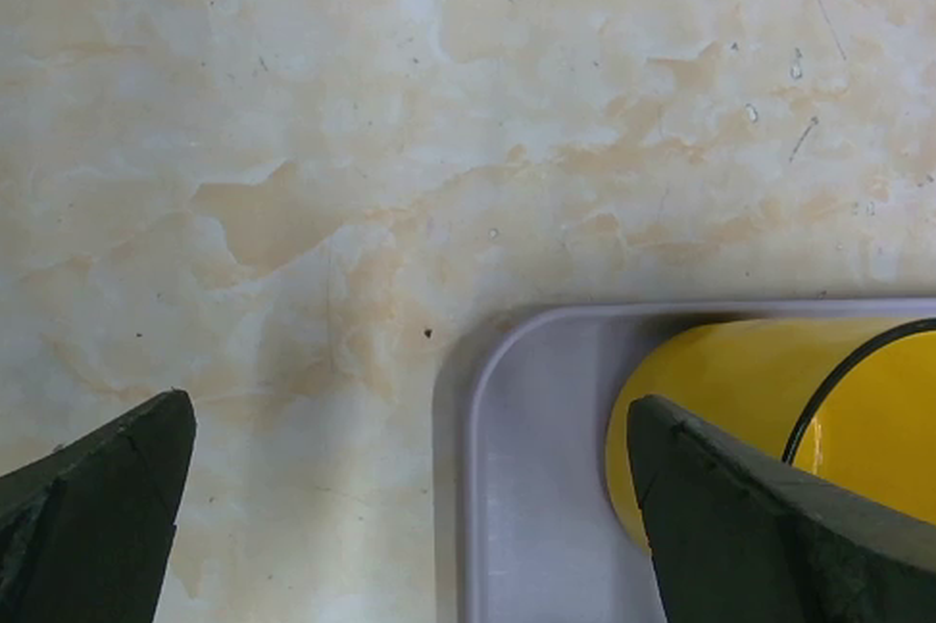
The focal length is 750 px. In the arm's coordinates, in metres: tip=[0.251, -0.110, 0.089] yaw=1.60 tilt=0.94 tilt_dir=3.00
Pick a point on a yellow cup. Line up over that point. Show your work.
Yellow cup: at (888, 408)
Where the gripper would land: (354, 396)
Gap right in the image ≈ 0.152 m
Gap up in the image ≈ -0.003 m
Image right, in the arm's axes = (cos(yaw), sin(yaw)) = (cos(1.60), sin(1.60)) = (-0.029, 1.000)
Image up, in the arm's axes = (-sin(yaw), cos(yaw)) = (-1.000, -0.029)
Move = gap right · image right + gap up · image up = 0.152 · (-0.029, 1.000) + (-0.003) · (-1.000, -0.029) = (-0.001, 0.152) m
Goal = tip + move = (0.251, -0.110) + (-0.001, 0.152) = (0.250, 0.042) m
Length of the move = √((-0.001)² + 0.152²) = 0.152 m
Lined up to begin with (within 0.02 m)? 0.152 ≥ 0.02, so no
